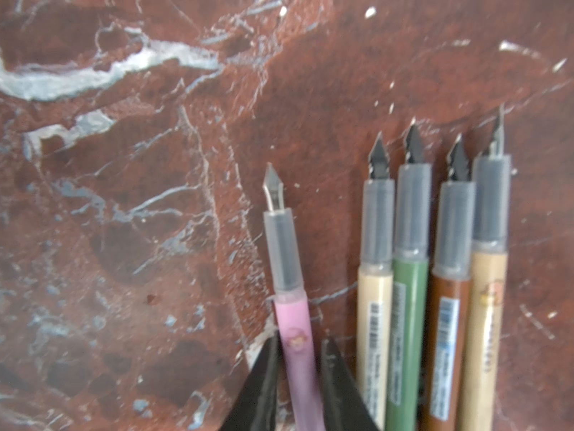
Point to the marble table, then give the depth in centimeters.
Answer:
[104, 223], 9.9 centimeters

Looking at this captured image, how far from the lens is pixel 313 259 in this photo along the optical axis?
0.093 metres

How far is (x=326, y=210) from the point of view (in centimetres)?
9.1

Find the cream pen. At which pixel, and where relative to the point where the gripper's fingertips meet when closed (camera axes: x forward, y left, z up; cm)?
(374,306), offset (-1.2, -2.6, 2.1)

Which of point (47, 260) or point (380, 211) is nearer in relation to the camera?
point (380, 211)

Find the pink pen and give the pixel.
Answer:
(290, 291)

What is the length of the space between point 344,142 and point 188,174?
60 mm

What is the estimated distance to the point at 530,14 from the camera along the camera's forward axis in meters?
0.079

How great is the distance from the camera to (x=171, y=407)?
0.343 feet

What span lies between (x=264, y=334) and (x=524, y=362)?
104 millimetres

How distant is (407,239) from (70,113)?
5.17 inches

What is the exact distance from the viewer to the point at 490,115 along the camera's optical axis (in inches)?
3.29

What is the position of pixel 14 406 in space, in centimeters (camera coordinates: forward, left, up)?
(11.0, 11.6, -7.6)

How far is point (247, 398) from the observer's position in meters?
0.066

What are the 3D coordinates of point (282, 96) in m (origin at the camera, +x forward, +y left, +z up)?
(0.089, 0.001, 0.041)

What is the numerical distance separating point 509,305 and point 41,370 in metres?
0.192

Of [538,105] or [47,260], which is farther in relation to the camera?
[47,260]

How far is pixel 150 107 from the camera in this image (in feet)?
0.305

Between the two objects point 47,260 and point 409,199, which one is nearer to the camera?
point 409,199

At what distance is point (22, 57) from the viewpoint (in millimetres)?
95
